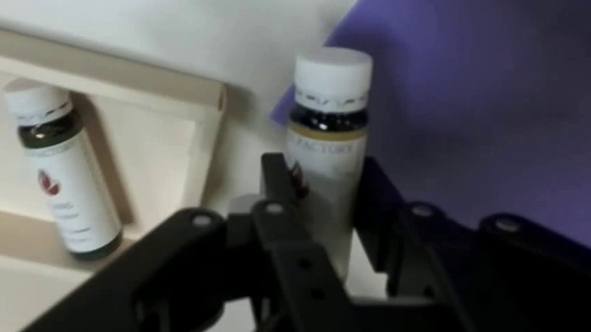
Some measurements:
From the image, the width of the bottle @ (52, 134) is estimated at 2.2 centimeters.
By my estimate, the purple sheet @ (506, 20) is 18.2 centimeters from the camera.
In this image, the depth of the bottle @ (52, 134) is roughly 18.2 centimeters.
